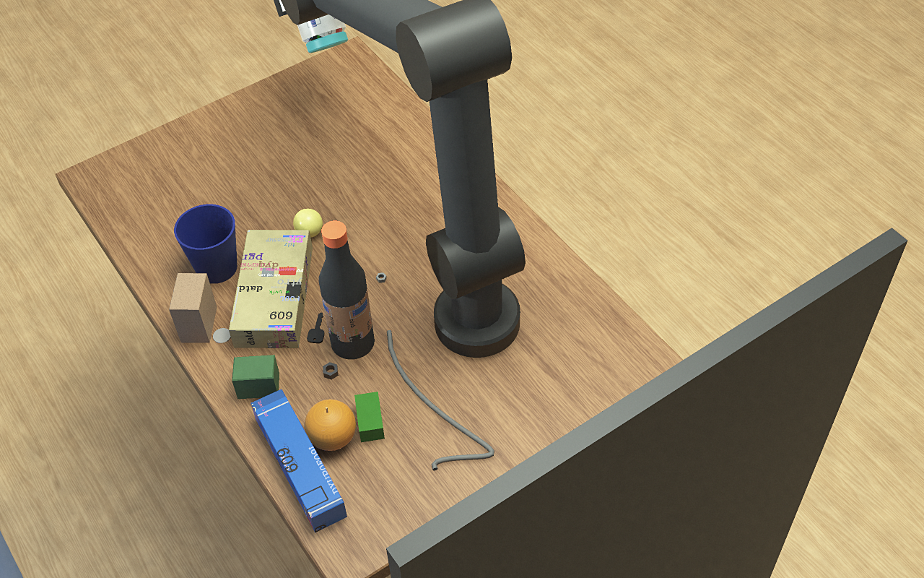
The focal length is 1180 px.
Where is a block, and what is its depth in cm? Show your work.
Pixel: (255, 376)
Opposite edges: (232, 378), (278, 375)
Span in pixels = √((278 - 232)² + (378 - 375)²) = 46 px
Real span ≈ 6.0 cm
Distance from the camera = focal length · real span / span in pixels = 1180 · 6.0 / 46 = 153.9 cm
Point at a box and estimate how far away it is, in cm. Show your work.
Pixel: (193, 308)
Opposite edges: (193, 273), (193, 342)
Span in pixels = 342 - 273 = 69 px
Real span ≈ 9.5 cm
Distance from the camera = focal length · real span / span in pixels = 1180 · 9.5 / 69 = 162.5 cm
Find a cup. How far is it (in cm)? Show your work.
Pixel: (206, 234)
Opposite edges: (203, 204), (207, 275)
Span in pixels = √((207 - 203)² + (275 - 204)²) = 71 px
Real span ≈ 10.1 cm
Distance from the camera = focal length · real span / span in pixels = 1180 · 10.1 / 71 = 167.9 cm
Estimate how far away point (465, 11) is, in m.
1.26
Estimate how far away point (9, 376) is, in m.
2.39
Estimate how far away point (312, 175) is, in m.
1.82
